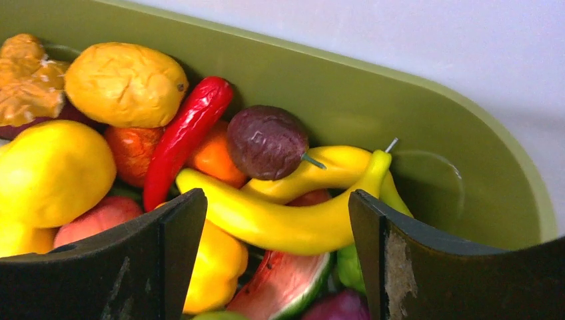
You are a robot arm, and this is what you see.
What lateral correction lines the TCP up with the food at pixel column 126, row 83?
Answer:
9.7 cm left, roughly.
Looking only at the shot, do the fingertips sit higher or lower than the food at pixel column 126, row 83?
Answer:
In the shot, the fingertips appear lower than the food at pixel column 126, row 83.
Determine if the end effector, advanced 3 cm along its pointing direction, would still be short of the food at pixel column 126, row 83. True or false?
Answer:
true
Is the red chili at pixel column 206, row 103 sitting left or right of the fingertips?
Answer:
The answer is left.
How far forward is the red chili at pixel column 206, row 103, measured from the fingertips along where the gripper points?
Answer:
The red chili at pixel column 206, row 103 is 8.1 cm ahead.
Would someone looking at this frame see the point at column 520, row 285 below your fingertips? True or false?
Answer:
True.
